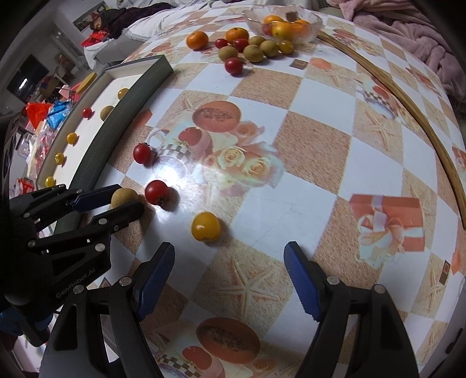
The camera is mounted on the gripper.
Before I do anything, I need to know how wide the yellow cherry tomato at pixel (206, 228) is. Report lengths in centimeters. Reply in plain English. -> The real width of the yellow cherry tomato at pixel (206, 228) is roughly 2.1 cm.
Estimate how far the red cherry tomato at pixel (156, 193) lies from the yellow cherry tomato at pixel (206, 228) in the physical scene. Report lengths in centimeters. Reply in plain English. -> The actual distance between the yellow cherry tomato at pixel (206, 228) and the red cherry tomato at pixel (156, 193) is close to 5.3 cm.
